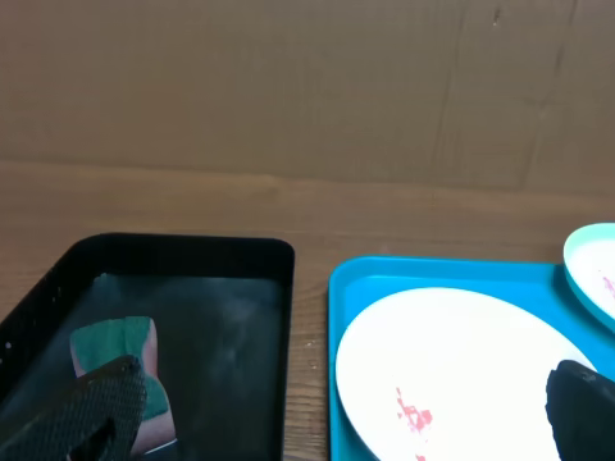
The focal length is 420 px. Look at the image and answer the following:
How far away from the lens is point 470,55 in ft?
1.74

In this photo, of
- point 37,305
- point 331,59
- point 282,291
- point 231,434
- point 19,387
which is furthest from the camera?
point 331,59

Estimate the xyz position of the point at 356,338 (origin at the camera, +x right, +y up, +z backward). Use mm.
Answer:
(37, -79, -303)

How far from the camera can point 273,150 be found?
0.61 m

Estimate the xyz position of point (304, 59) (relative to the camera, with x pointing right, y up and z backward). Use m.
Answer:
(-0.003, 0.224, -0.548)

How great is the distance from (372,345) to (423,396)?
50 mm

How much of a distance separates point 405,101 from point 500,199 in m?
0.20

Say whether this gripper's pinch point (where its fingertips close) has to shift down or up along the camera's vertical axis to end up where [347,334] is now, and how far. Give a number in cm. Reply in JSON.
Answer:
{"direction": "down", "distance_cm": 4.2}

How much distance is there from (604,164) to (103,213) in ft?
2.28

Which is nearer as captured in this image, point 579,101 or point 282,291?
point 282,291

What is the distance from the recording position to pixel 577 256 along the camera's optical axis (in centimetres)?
39.6

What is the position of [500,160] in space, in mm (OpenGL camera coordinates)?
(289, 105, -597)

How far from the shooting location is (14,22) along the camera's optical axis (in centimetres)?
55.1

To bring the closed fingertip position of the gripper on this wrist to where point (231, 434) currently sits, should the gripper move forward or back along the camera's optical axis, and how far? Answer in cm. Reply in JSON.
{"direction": "forward", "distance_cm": 16.4}

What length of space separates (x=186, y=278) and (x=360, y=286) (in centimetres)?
16.0

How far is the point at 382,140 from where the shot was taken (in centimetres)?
59.3

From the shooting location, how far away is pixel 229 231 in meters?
0.48

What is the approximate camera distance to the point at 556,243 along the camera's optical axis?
476 millimetres

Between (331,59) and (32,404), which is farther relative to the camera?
(331,59)

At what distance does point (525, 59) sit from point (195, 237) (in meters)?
0.48

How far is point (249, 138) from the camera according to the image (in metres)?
0.60

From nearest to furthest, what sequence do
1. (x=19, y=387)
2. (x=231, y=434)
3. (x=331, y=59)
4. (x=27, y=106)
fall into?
(x=231, y=434)
(x=19, y=387)
(x=331, y=59)
(x=27, y=106)

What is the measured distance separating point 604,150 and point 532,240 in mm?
235

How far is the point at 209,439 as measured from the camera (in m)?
0.26

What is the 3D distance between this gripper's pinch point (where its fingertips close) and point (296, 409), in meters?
0.20

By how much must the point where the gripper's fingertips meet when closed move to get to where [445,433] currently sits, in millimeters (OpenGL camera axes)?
(79, -96, -162)

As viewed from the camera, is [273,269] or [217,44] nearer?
[273,269]
